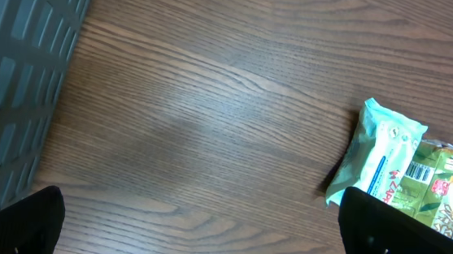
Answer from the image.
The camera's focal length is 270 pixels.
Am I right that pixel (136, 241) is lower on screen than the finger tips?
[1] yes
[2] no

1

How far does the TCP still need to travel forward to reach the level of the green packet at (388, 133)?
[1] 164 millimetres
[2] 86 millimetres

1

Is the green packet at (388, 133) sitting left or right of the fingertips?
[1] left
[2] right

2

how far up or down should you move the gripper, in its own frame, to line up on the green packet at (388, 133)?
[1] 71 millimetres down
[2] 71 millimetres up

1

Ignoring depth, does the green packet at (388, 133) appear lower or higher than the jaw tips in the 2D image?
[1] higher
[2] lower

1

